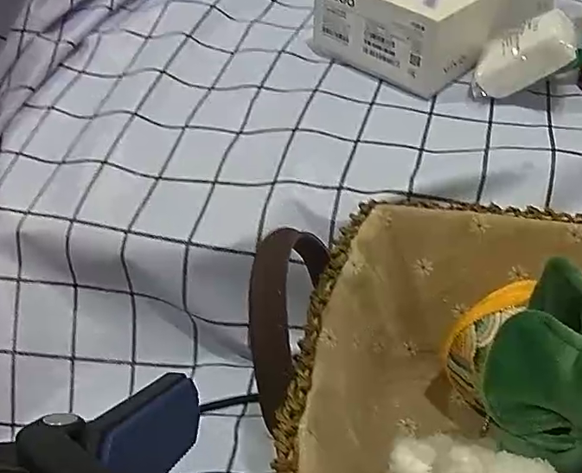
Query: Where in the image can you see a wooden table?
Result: Can't see any wooden table.
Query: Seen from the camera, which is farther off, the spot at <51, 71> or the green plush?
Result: The spot at <51, 71>.
